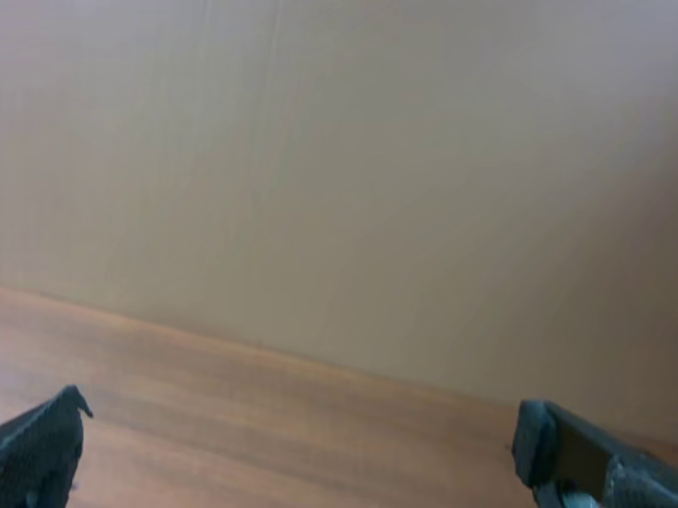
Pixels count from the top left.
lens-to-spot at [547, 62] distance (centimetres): 55
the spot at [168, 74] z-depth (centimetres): 60
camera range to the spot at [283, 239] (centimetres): 63
